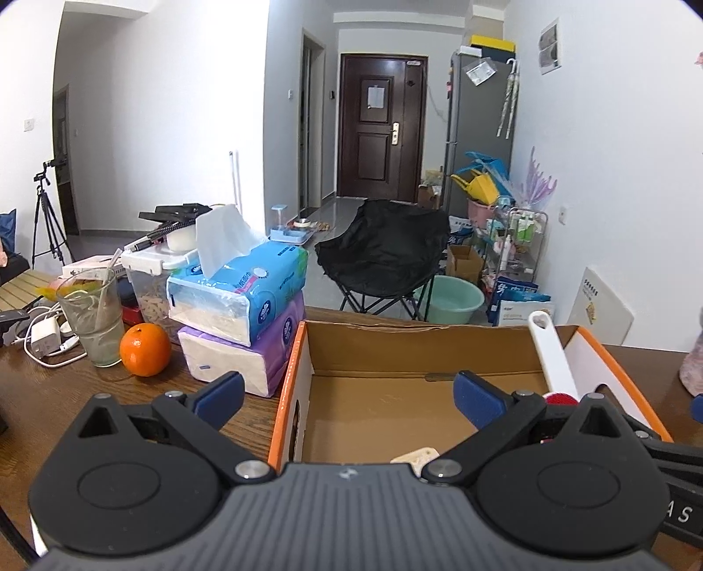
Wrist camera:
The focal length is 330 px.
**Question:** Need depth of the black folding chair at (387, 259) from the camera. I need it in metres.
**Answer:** 1.539 metres.

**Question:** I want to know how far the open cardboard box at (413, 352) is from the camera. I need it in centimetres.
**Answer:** 33.6 centimetres from the camera.

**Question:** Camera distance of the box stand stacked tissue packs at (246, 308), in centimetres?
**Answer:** 27.2 centimetres or so.

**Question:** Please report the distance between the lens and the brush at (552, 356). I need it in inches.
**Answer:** Roughly 11.0 inches from the viewpoint.

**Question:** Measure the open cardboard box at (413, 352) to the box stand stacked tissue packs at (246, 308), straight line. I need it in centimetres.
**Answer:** About 17.4 centimetres apart.

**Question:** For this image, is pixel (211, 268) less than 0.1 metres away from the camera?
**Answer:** Nope

